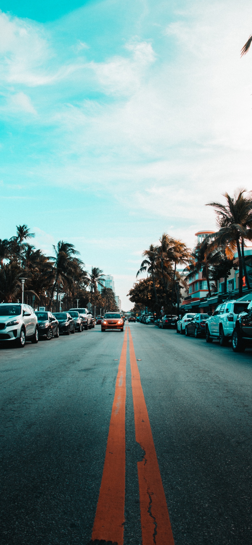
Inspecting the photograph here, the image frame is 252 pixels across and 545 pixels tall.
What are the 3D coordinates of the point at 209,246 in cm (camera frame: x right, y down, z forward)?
(553, -175, 2572)

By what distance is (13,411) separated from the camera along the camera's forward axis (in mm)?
4965

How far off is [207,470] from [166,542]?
106cm

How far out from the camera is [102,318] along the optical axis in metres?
30.3

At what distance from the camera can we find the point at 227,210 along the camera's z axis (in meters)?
24.7

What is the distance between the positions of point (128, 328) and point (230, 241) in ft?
51.2

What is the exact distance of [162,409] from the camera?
16.6ft

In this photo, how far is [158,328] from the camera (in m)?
37.8

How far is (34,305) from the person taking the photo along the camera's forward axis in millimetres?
63312

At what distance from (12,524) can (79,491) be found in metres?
0.54

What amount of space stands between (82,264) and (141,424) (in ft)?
168

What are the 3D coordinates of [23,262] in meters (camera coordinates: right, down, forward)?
(-13.71, -1.39, 51.66)

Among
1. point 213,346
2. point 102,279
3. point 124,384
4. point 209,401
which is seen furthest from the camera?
point 102,279

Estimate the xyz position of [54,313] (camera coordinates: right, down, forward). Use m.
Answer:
(-4.70, 2.70, 25.36)

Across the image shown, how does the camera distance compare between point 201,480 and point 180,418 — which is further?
point 180,418

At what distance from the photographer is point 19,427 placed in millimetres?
4305

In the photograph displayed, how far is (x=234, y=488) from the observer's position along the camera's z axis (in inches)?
112

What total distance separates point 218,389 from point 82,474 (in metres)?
3.91

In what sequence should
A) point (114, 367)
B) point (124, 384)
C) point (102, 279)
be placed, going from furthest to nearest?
point (102, 279), point (114, 367), point (124, 384)

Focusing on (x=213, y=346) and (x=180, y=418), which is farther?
(x=213, y=346)

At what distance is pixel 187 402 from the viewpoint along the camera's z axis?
5469 millimetres

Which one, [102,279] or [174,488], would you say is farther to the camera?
[102,279]

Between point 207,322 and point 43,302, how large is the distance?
165ft
